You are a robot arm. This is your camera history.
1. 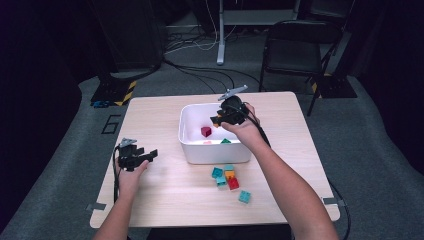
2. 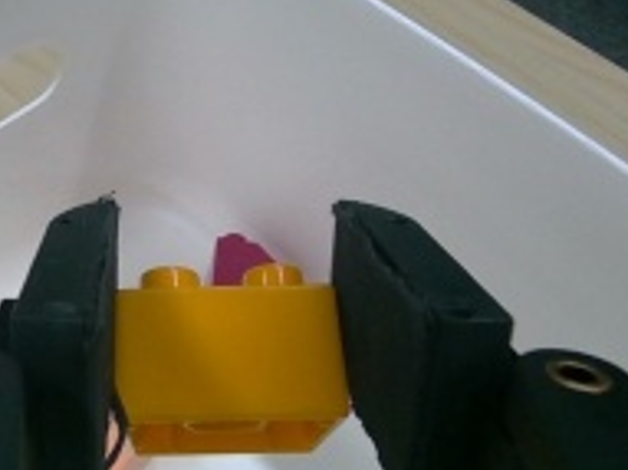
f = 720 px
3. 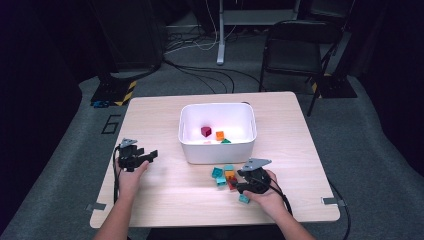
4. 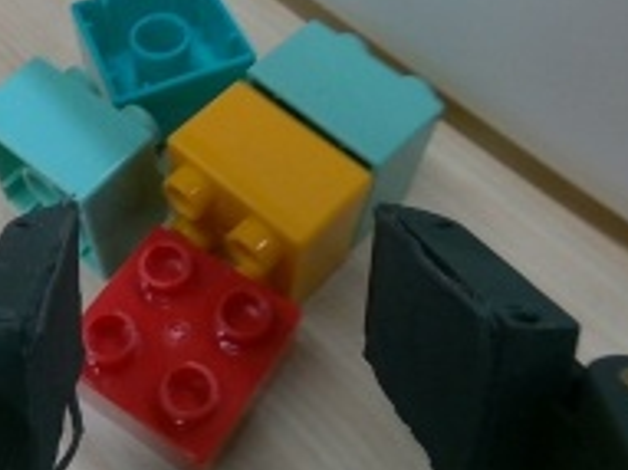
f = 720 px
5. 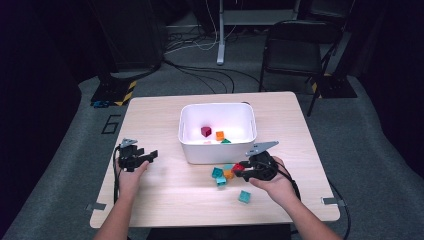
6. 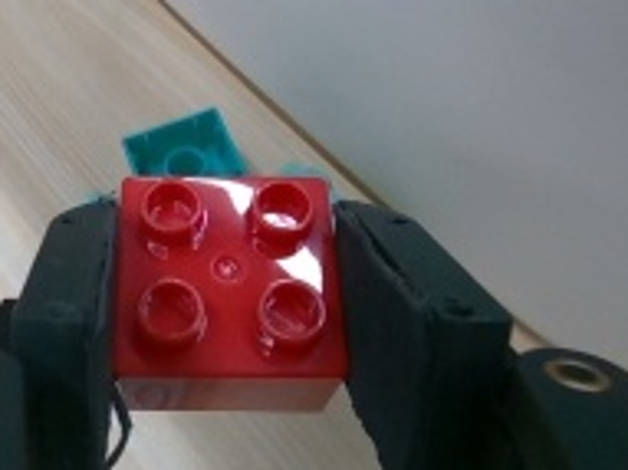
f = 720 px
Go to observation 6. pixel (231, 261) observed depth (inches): 4
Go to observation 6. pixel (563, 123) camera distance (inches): 6
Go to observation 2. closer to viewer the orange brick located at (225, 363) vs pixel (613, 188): orange brick located at (225, 363)
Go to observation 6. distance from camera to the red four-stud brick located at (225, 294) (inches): 4
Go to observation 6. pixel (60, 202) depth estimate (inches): 9
